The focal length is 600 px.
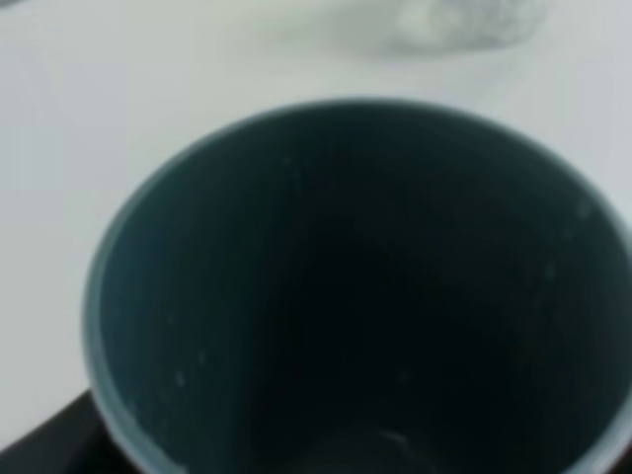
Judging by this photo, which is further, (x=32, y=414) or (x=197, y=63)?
(x=197, y=63)

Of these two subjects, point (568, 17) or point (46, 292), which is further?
point (568, 17)

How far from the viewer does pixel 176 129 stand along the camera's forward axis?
1.020 feet

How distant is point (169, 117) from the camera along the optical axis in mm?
317

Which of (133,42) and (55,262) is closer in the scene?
(55,262)

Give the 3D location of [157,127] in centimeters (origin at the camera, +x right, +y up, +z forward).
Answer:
(-8.5, 5.9, 31.2)

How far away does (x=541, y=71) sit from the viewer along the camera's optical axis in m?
0.32

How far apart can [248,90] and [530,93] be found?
149 mm

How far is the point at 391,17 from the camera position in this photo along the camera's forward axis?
0.36 metres

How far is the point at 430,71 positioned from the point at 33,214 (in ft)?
0.70

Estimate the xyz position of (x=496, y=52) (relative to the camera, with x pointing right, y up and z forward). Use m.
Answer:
(0.096, 0.104, 0.333)

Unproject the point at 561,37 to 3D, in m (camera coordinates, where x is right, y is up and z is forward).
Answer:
(0.134, 0.114, 0.337)

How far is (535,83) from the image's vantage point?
0.32 meters

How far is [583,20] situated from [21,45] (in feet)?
1.07

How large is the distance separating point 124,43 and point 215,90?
0.07 metres

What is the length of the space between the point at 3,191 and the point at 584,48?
0.31 m

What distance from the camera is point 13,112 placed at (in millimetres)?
325

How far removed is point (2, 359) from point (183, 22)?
0.22 meters

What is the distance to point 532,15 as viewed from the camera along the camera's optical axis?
1.114 ft

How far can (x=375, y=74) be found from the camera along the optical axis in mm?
330

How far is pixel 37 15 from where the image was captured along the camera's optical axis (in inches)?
14.81
